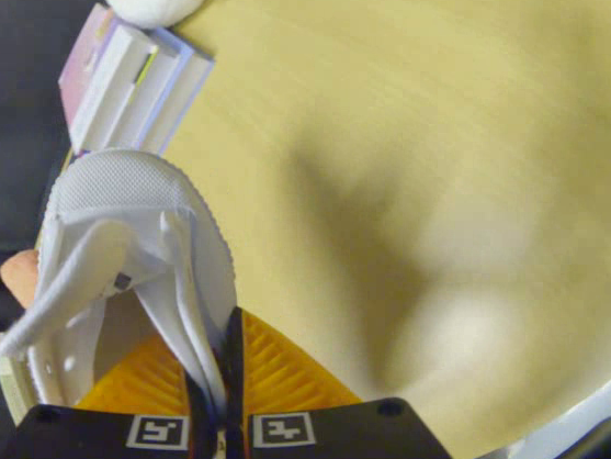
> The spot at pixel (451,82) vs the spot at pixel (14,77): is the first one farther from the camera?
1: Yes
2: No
2
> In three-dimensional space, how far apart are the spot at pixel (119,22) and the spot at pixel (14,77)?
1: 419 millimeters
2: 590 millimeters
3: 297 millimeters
1
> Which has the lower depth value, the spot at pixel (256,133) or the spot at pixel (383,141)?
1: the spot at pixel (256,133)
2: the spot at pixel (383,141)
2
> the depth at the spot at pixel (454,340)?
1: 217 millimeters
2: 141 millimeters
1
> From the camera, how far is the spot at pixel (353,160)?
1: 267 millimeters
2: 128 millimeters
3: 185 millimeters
1
